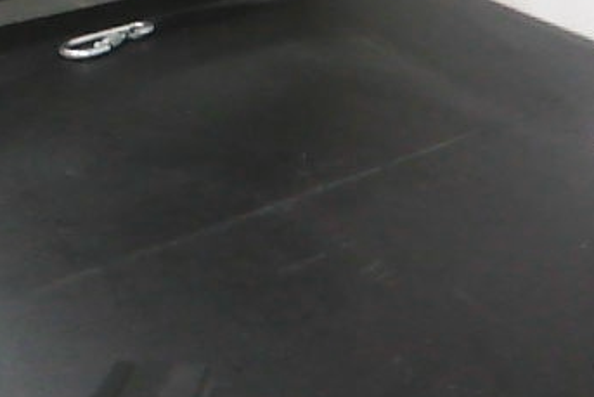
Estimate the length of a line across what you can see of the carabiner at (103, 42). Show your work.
True span ≈ 9.6 cm
Edges: (59, 53), (153, 30)
Span in the image = √((153 - 59)² + (53 - 30)²) = 97 px
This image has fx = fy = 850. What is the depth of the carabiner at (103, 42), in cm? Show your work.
Distance = focal length × true span / span in the image = 850 × 9.6 / 97 = 84.1 cm
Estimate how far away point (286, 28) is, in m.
0.89
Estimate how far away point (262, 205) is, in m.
0.59
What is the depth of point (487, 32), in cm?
87.2
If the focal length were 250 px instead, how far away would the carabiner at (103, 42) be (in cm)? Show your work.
Distance = focal length × true span / span in the image = 250 × 9.6 / 97 = 24.7 cm
